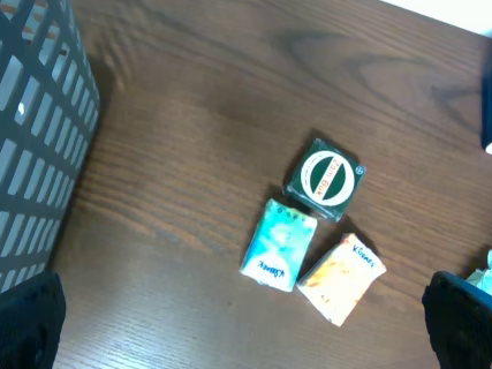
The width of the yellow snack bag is 5.2 centimeters.
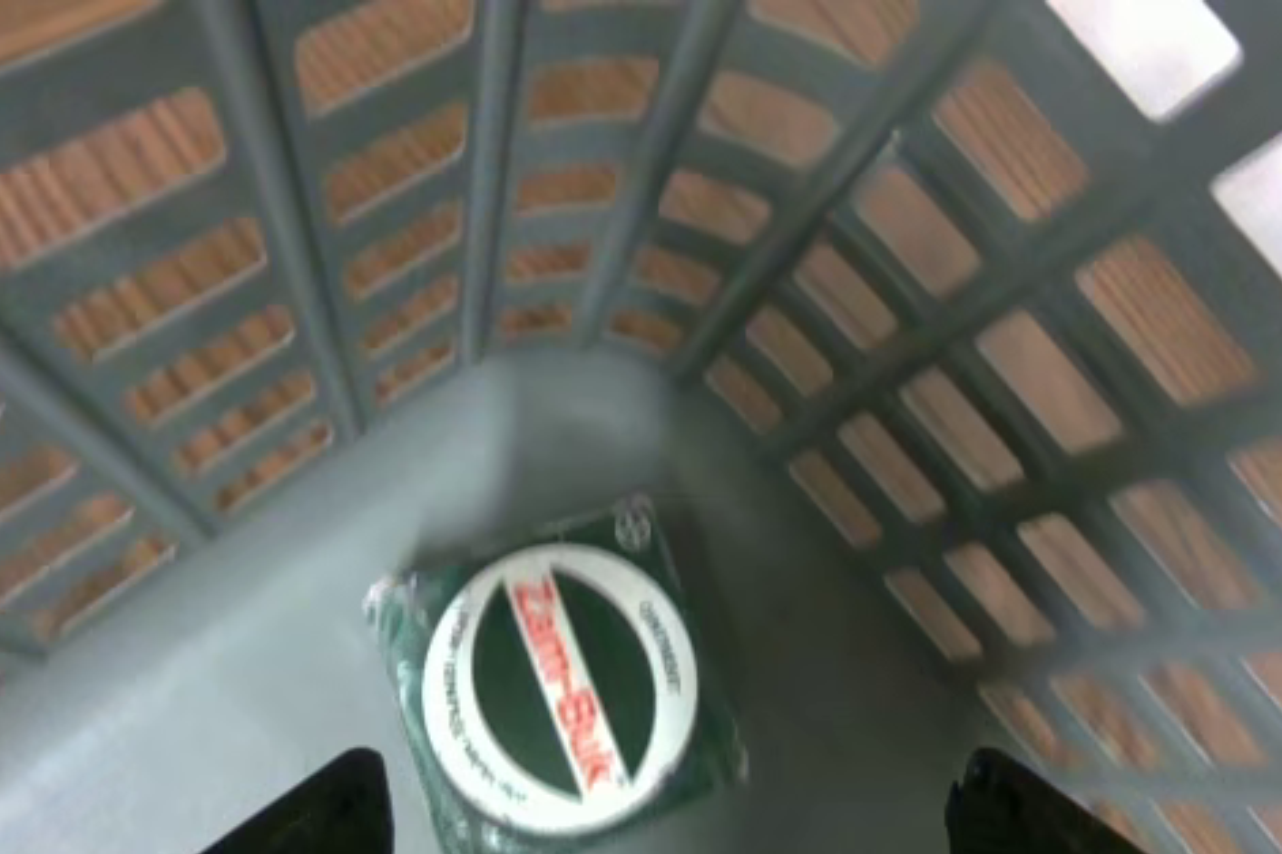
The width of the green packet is 5.9 centimeters.
